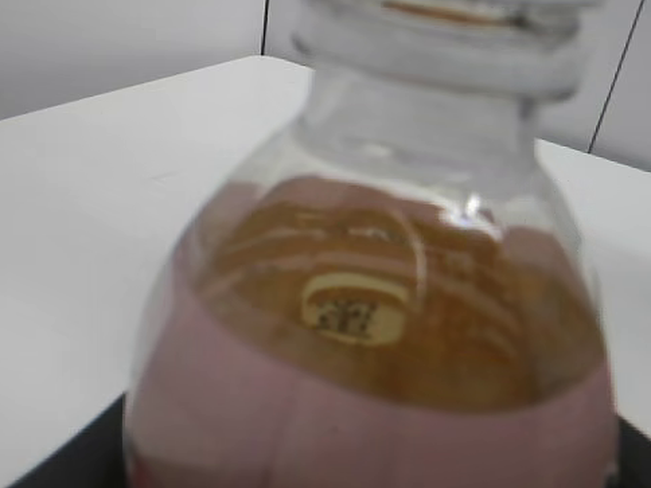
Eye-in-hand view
How much is the distance from the spot at pixel [307, 85] to the spot at pixel [58, 221]?
[A] 0.37m [B] 0.17m [C] 0.08m

A

Please determine how far apart the spot at pixel [611, 57] and the spot at pixel [583, 98] are.
[A] 0.04m [B] 0.01m [C] 0.03m [D] 0.02m

A

What distance separates the spot at pixel [58, 221] from the camera?
[A] 0.40m [B] 0.07m [C] 0.23m [D] 0.13m

A

From the camera's point of view, is the spot at pixel [549, 297] or the spot at pixel [583, 98] farther away?
[A] the spot at pixel [549, 297] [B] the spot at pixel [583, 98]

B

what depth is the spot at pixel [611, 57] at
[A] 0.60m [B] 1.33m [C] 0.89m [D] 1.97m

A

From the spot at pixel [100, 231], how far is the spot at pixel [549, 297]?
[A] 1.08m [B] 0.27m [C] 0.54m

B

